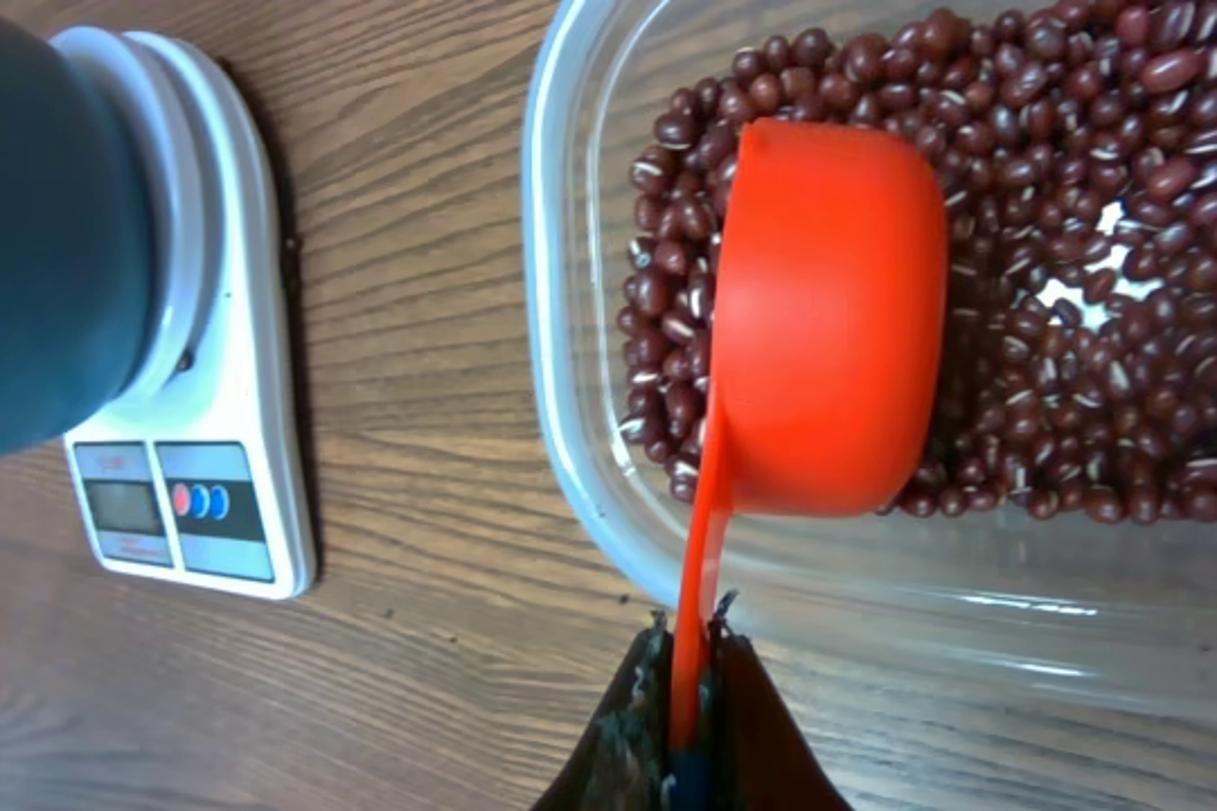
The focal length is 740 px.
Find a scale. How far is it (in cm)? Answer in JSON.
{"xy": [183, 453], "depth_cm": 28.5}
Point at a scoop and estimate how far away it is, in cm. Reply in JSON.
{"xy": [834, 237], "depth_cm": 9.5}
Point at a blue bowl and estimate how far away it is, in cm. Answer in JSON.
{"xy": [73, 210], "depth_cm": 21.6}
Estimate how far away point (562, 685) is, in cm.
22.6
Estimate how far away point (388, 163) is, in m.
0.249
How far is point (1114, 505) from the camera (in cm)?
12.2
